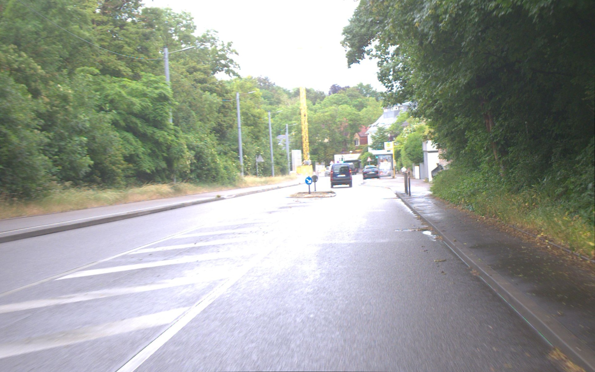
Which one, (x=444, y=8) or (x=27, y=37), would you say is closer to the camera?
(x=444, y=8)

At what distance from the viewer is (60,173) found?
4263 centimetres

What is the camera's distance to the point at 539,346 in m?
9.11

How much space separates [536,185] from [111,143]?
84.9ft

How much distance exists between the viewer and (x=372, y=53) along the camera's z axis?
2191 inches

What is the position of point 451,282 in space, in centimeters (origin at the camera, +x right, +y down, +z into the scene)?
(207, 133, 1411)

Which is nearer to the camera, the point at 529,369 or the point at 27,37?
the point at 529,369

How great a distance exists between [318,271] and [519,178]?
1292 cm

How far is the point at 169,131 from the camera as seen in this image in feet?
188

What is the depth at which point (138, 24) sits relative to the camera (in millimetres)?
72003

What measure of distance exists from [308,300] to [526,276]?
3175mm

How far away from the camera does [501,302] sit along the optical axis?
39.6 ft

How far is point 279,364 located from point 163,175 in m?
50.2

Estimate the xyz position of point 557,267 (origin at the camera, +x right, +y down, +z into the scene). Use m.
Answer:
(3.48, 1.12, 14.14)

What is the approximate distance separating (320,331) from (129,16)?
2702 inches

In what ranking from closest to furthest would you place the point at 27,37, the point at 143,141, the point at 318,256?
the point at 318,256
the point at 27,37
the point at 143,141

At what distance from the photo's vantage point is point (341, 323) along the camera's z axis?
1040 cm

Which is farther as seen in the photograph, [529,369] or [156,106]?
[156,106]

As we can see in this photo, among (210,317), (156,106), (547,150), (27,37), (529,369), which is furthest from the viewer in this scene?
(156,106)

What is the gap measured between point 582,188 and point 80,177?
30.4 meters

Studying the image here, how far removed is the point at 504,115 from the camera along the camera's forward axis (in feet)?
95.2

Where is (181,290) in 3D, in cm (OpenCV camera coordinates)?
(-141, 132, 1312)

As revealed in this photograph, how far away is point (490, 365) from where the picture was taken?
8.32m
